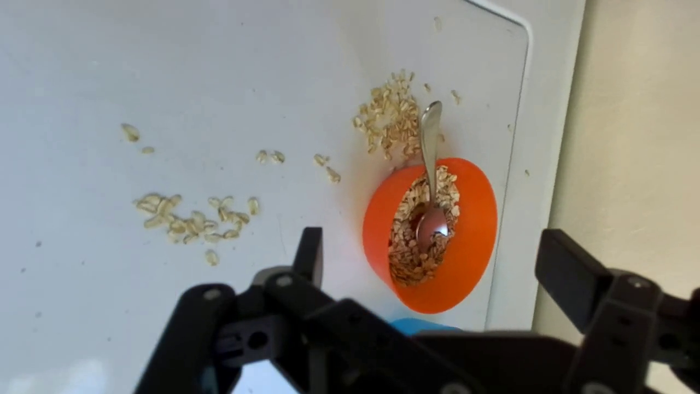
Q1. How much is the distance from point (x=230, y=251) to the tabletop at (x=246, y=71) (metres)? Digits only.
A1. 0.115

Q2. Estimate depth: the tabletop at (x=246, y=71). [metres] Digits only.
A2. 0.251

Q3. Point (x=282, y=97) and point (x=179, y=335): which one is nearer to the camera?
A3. point (x=179, y=335)

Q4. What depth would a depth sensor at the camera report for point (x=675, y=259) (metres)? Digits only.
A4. 0.425

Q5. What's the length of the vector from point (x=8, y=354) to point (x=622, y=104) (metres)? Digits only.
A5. 0.584

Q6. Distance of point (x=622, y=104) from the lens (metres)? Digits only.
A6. 0.464

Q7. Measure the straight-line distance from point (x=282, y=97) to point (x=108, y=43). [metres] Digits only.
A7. 0.100

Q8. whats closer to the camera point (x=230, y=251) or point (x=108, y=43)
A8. point (x=108, y=43)

